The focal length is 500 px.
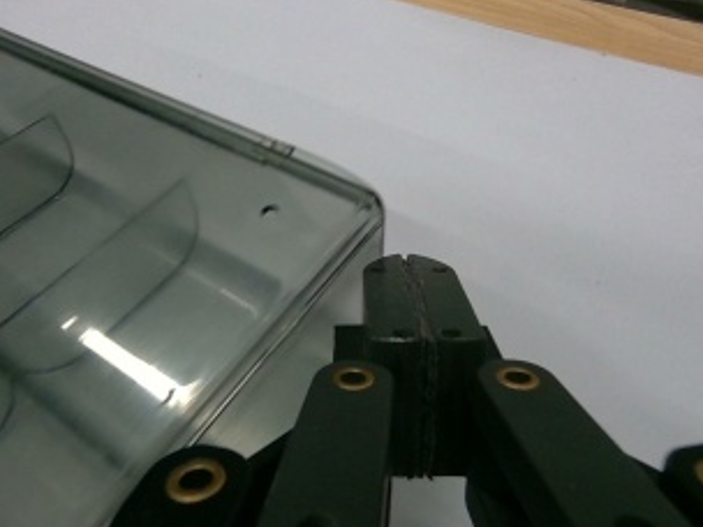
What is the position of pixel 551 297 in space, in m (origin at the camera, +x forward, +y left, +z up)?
(0.136, -0.055, -0.009)

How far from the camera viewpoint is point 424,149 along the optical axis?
180 mm

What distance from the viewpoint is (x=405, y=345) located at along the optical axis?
7.6 centimetres

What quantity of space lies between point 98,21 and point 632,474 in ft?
0.980

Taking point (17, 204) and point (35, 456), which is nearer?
point (35, 456)

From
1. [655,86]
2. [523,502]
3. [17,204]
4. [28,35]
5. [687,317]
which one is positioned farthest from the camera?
[28,35]

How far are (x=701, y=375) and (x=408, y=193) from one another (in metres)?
0.095

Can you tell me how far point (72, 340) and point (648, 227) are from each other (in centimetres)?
16.0

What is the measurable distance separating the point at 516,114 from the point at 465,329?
0.138 metres

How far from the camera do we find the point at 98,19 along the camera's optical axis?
0.259 metres

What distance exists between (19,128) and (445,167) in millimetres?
159

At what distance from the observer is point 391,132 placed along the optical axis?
0.612 ft

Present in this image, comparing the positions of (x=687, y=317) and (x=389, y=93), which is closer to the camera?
(x=687, y=317)

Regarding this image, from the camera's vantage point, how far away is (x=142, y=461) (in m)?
0.093

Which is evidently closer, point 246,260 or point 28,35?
point 246,260

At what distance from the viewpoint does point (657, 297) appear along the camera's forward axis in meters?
0.134

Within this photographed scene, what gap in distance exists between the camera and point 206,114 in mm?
194

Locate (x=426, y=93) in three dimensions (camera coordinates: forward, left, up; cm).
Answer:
(20.2, -3.0, 6.8)

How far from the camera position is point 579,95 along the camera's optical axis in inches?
7.67

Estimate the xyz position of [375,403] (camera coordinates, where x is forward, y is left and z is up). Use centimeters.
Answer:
(6.3, -0.3, -1.8)

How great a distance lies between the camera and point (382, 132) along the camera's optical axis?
0.613 feet

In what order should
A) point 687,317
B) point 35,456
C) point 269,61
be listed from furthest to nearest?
point 269,61
point 687,317
point 35,456

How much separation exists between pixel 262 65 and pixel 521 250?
0.143 metres
